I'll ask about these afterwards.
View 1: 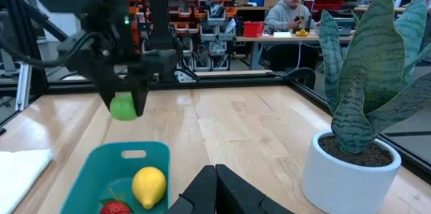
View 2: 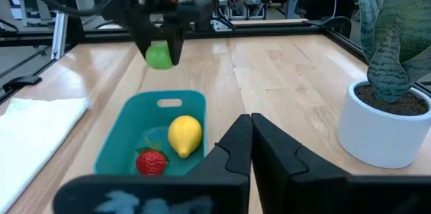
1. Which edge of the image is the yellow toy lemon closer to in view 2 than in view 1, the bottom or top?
Top
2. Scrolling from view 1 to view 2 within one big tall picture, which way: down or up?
Down
